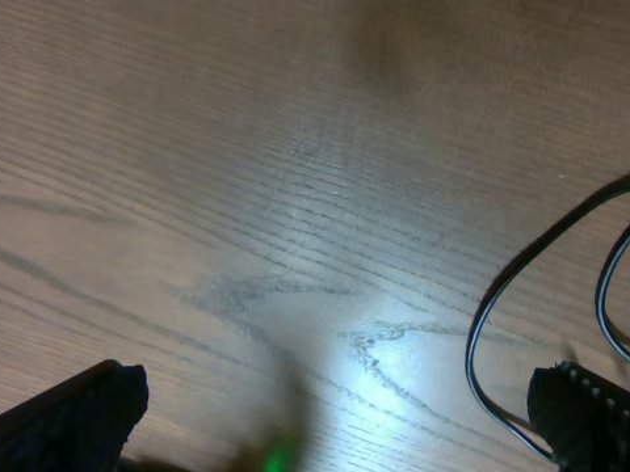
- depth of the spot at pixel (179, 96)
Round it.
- I'd say 0.24 m.
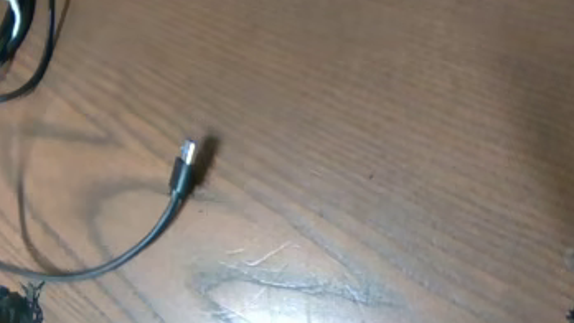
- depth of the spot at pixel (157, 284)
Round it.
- I'd say 0.31 m.
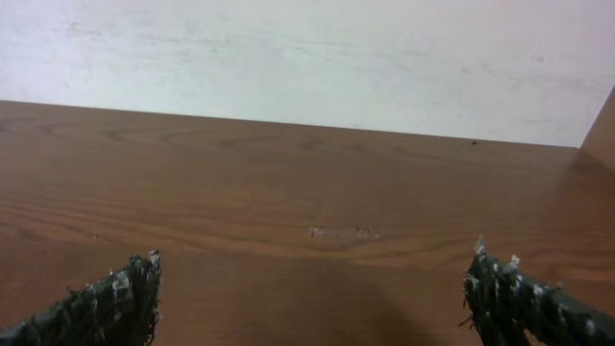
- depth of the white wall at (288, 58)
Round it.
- I'd say 0.55 m.
